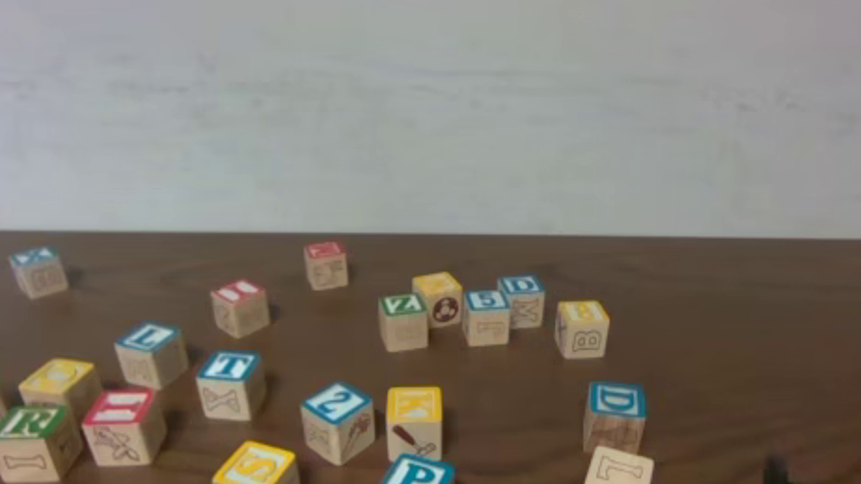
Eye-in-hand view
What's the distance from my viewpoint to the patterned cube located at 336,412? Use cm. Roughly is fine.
33
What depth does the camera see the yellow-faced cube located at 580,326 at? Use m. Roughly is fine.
0.43
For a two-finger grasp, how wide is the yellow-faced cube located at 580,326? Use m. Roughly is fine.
0.04
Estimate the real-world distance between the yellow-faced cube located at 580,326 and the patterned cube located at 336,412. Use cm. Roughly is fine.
19
